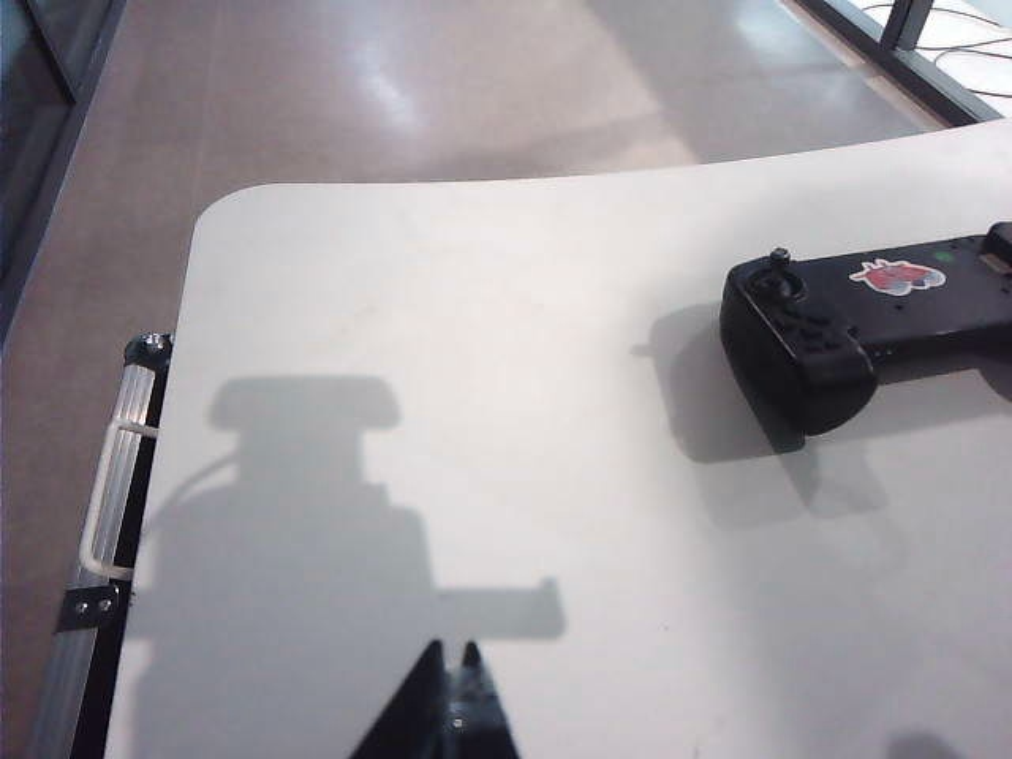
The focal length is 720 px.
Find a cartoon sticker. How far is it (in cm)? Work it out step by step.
Position in the image: (894, 277)
Opposite edges: (856, 273), (942, 283)
Apparent size = √((942 − 856)² + (283 − 273)²) = 87 px
Actual size ≈ 4.6 cm
Depth = focal length × actual size / apparent size = 720 × 4.6 / 87 = 38.1 cm
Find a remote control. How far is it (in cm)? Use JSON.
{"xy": [810, 328], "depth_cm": 35.0}
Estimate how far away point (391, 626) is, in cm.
29.5
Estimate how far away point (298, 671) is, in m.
0.282
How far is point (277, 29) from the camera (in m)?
2.339
